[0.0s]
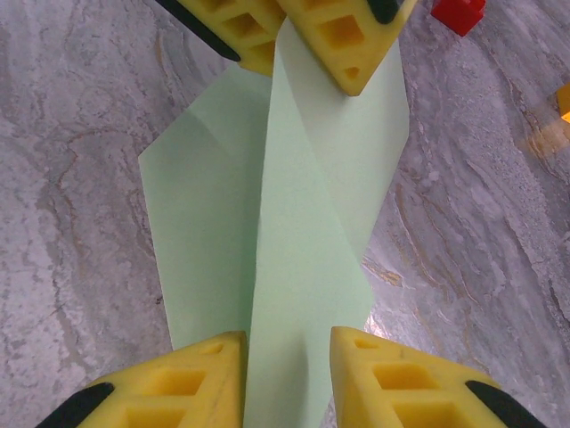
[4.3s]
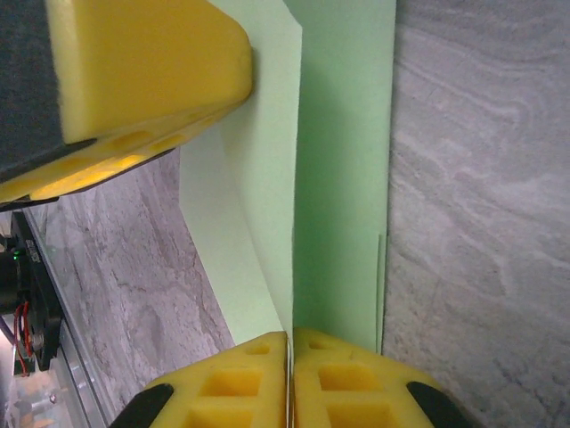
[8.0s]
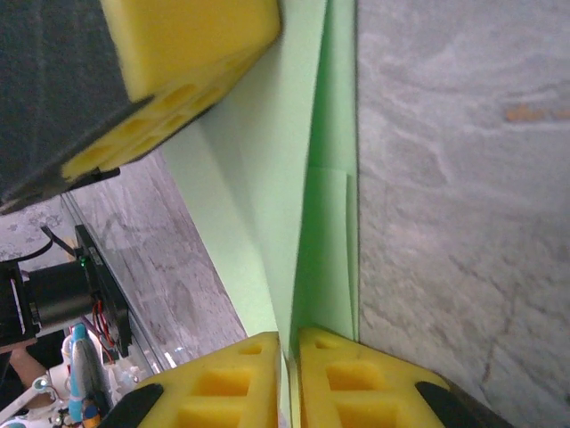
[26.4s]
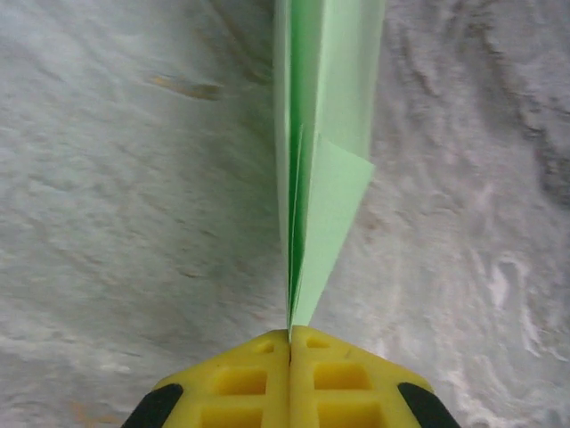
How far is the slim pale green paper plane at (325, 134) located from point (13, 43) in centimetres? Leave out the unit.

11.0

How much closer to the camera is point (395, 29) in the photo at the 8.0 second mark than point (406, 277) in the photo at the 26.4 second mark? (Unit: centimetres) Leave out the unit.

13.0

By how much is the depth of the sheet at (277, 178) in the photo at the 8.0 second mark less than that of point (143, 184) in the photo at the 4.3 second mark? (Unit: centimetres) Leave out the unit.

8.7

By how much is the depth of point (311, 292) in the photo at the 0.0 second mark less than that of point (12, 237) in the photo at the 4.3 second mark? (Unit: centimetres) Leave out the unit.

30.1

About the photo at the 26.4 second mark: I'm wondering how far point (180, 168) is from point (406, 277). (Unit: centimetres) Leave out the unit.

13.3

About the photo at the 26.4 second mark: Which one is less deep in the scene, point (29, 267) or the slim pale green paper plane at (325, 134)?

point (29, 267)

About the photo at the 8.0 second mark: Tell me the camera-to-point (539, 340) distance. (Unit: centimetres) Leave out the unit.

5.2

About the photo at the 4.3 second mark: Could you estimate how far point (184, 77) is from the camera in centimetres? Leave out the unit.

6.4

